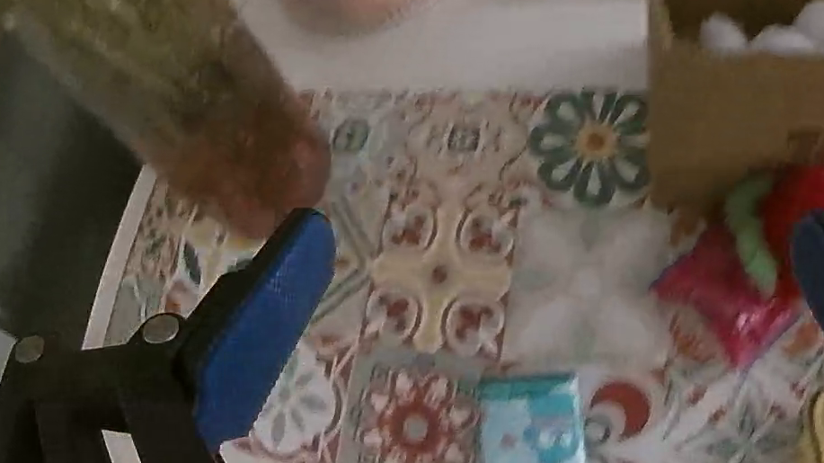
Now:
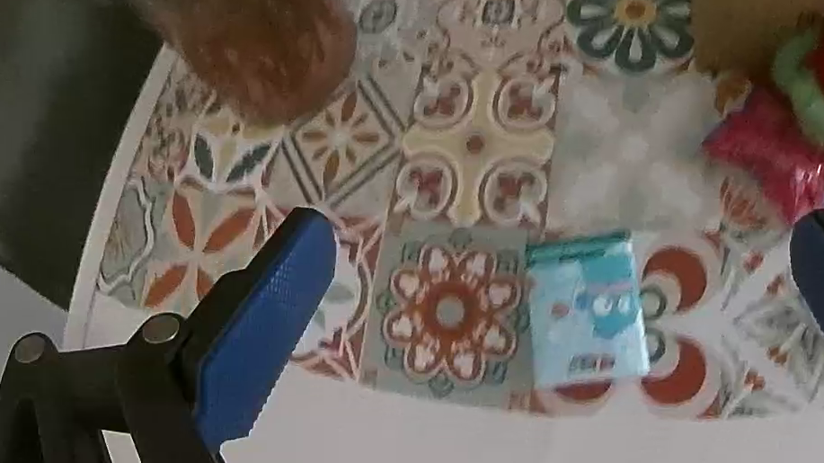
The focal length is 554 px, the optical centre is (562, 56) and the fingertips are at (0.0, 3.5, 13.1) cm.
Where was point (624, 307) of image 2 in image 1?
[567, 441]
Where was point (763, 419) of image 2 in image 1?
out of view
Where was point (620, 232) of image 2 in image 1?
[566, 371]
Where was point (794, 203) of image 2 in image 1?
[738, 344]
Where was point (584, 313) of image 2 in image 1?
[530, 445]
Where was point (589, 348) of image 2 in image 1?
out of view
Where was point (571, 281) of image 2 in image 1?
[519, 416]
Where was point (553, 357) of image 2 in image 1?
out of view
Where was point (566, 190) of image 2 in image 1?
[522, 322]
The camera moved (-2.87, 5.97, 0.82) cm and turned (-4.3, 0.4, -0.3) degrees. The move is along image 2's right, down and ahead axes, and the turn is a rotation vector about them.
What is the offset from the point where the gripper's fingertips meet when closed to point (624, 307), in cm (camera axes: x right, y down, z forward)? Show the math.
Same point in image 1: (567, 441)
Lens distortion: too large to triangulate
Estimated depth ≈ 23.4 cm
Right of the camera ≈ 2.9 cm
Down from the camera ≈ 11.4 cm
From the fingertips = (right, down, depth) - fingertips = (2.9, 11.4, 23.4) - (0.0, 3.5, 13.1) = (2.9, 7.9, 10.3) cm
Would the fingertips close on that exact spot? no
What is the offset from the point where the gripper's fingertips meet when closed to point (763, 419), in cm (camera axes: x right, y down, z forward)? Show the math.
Same point in image 1: out of view, so can't triangulate
Estimated depth ≈ 21.4 cm
Right of the camera ≈ 9.8 cm
Down from the camera ≈ 17.6 cm
From the fingertips = (right, down, depth) - fingertips = (9.8, 17.6, 21.4) - (0.0, 3.5, 13.1) = (9.8, 14.1, 8.3) cm
Would the fingertips close on that exact spot? no
